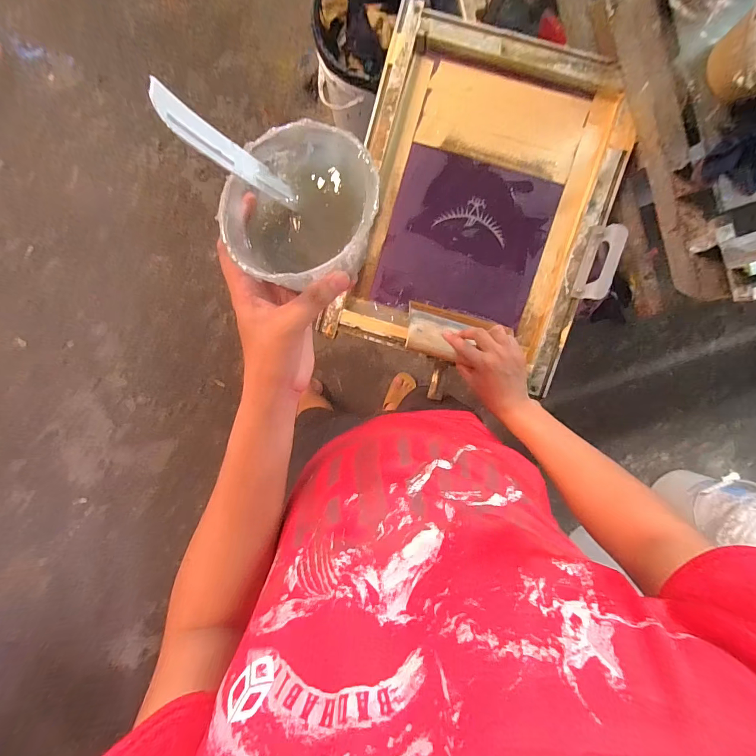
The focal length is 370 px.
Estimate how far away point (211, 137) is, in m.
0.25
